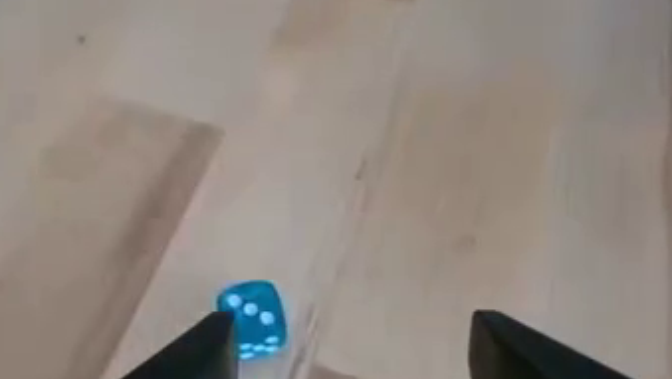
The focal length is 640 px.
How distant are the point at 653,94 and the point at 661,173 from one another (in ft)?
0.099

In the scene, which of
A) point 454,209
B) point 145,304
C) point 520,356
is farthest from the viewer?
point 454,209

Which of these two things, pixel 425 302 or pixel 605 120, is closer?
pixel 425 302

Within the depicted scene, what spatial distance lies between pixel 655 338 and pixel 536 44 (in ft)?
0.322

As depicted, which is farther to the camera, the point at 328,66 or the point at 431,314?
the point at 328,66

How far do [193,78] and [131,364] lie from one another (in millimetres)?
87

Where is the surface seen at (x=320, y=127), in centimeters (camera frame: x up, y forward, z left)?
(1.7, 18.3, 0.5)

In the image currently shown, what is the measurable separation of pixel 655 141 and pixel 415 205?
76 mm

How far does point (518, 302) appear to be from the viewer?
0.158 m

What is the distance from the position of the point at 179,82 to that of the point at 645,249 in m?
0.136

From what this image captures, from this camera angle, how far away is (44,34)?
194mm

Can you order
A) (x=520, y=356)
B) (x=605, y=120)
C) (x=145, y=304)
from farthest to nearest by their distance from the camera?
(x=605, y=120) → (x=145, y=304) → (x=520, y=356)

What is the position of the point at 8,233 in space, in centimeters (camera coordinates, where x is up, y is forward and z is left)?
(-1.1, 15.6, 8.2)

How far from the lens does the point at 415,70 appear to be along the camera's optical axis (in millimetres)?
198

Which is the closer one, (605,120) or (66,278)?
(66,278)

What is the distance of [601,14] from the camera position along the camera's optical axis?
219 millimetres

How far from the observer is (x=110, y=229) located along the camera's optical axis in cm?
15.9

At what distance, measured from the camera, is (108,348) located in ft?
0.467

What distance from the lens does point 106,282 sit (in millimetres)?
151

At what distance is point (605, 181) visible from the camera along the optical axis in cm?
18.1

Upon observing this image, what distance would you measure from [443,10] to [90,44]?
0.368 ft

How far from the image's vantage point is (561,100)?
0.196m

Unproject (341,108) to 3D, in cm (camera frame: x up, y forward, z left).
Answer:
(2.3, 18.7, -0.2)
